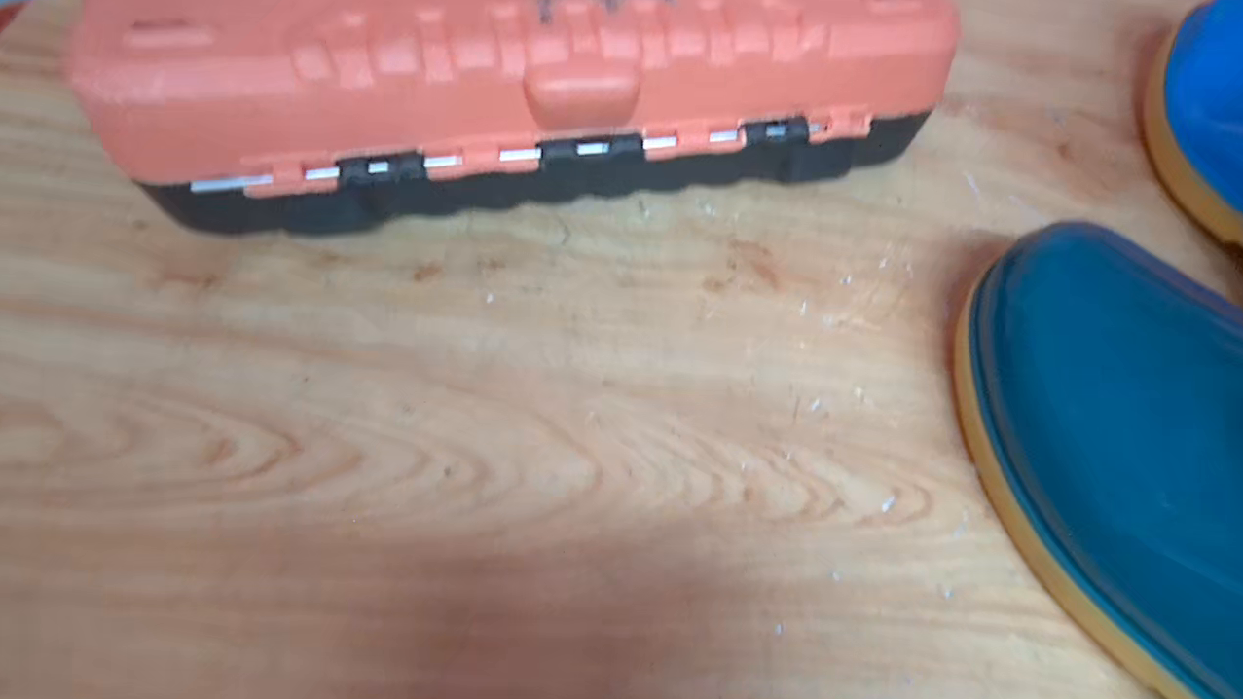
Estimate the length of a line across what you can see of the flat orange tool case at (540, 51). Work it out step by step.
Physical span ≈ 25.2 cm
Opposite edges: (70, 51), (954, 51)
Span in pixels = 954 - 70 = 884 px
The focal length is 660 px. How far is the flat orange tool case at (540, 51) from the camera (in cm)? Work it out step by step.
Distance from the camera = focal length * physical span / span in pixels = 660 * 25.2 / 884 = 18.8 cm
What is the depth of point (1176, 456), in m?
0.170
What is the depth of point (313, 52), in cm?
17.5
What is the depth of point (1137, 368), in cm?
18.0
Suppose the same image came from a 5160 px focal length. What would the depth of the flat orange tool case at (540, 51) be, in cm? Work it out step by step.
Distance from the camera = focal length * physical span / span in pixels = 5160 * 25.2 / 884 = 147.1 cm
